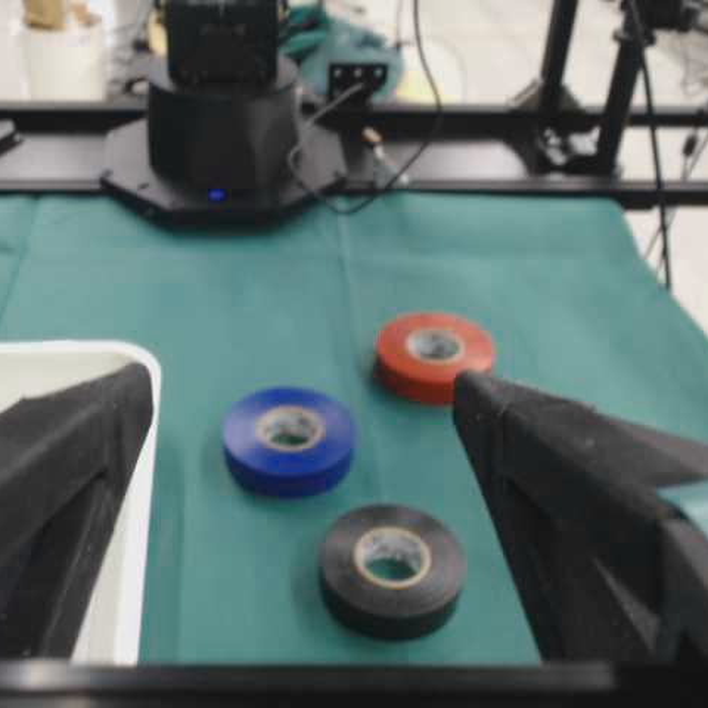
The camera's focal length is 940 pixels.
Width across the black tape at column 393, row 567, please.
69 mm
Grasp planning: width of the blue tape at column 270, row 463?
71 mm
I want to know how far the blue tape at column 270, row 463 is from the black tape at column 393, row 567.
85 mm
